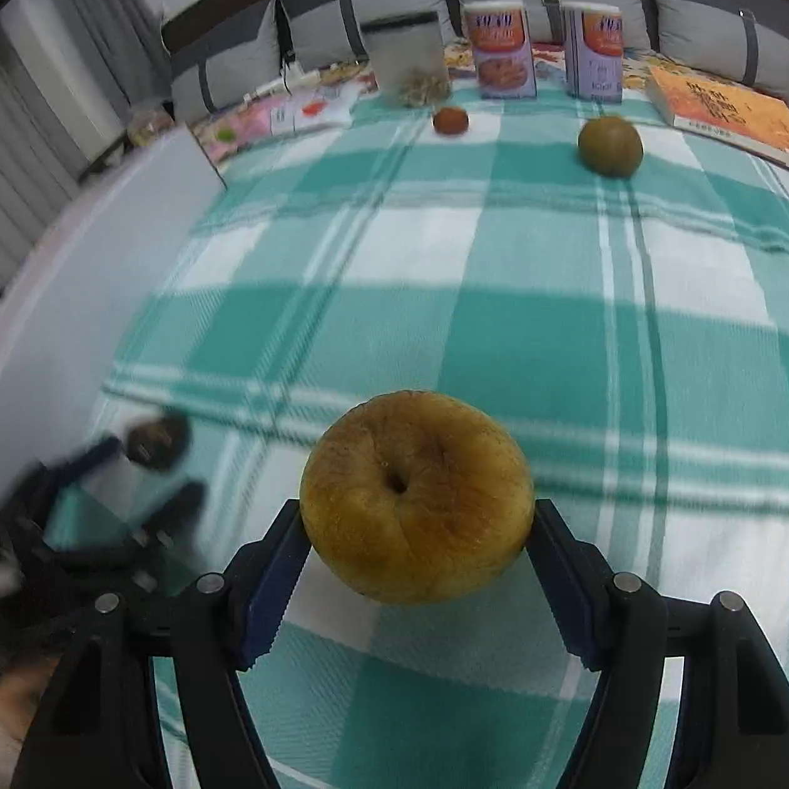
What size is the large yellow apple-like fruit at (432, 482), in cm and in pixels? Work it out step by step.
Real size ≈ 5.6 cm
Opposite edges: (338, 576), (494, 421)
Apparent size = √((494 − 338)² + (576 − 421)²) = 220 px
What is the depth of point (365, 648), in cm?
12.6
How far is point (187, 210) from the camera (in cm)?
30.1
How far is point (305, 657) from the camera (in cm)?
12.7
